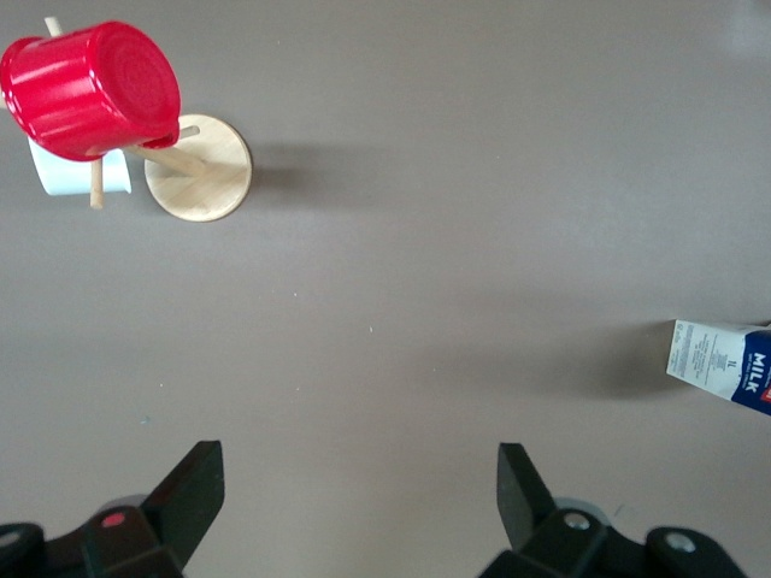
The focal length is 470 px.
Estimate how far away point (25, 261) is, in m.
0.573
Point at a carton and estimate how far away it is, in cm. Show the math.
Location: (721, 358)
Endpoints: (718, 395), (723, 324)
Span in the image = sqrt((723 - 718)^2 + (395 - 324)^2) = 71 px
True span ≈ 7.7 cm
Distance from the camera = focal length * true span / span in the image = 470 * 7.7 / 71 = 51.0 cm
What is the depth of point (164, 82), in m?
0.298
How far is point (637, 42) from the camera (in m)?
0.549
